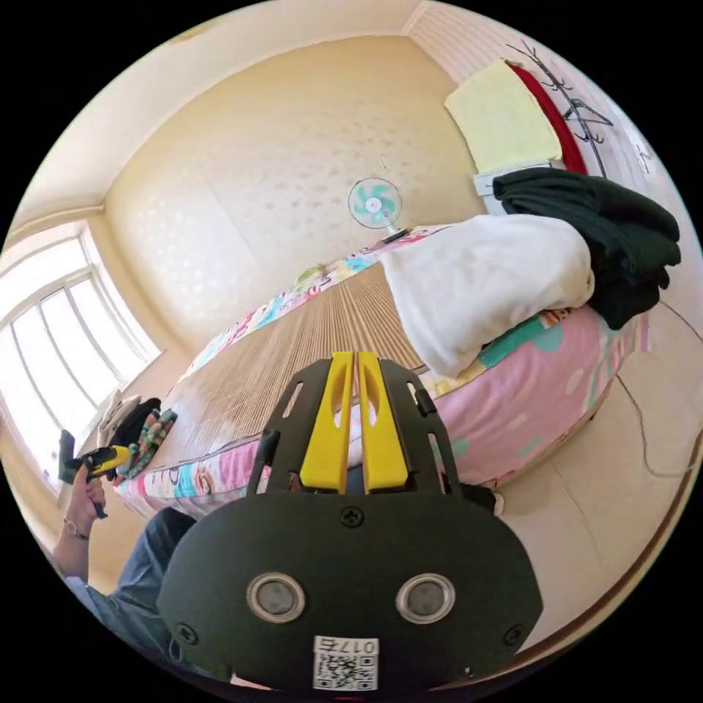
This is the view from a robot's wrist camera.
Q: depth of the spot at (357, 238)
Round it.
A: 1.4 m
Q: I'm wondering how far the spot at (306, 466) is from the spot at (357, 238). Round it.
A: 1.6 m
Q: Could you tell me how far apart the spot at (392, 318) and the spot at (227, 224) really are? Round it.
A: 1.6 m
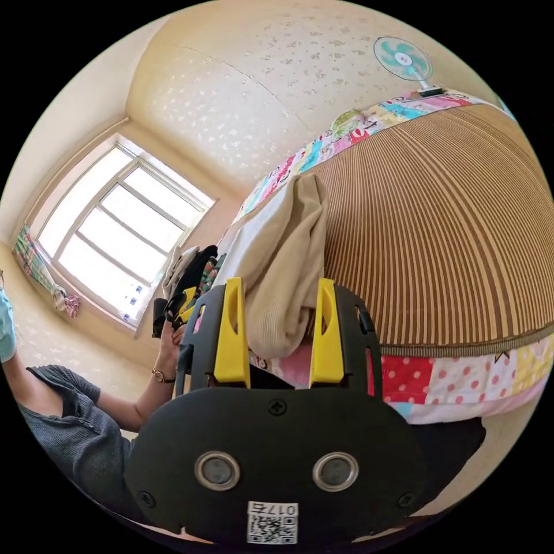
Q: depth of the spot at (240, 171)
Round it.
A: 1.6 m
Q: I'm wondering how far the spot at (404, 237) is from the spot at (344, 203). Round it.
A: 0.2 m
Q: Could you tell me how far apart the spot at (133, 313) and the spot at (152, 225) really are? Round it.
A: 1.0 m
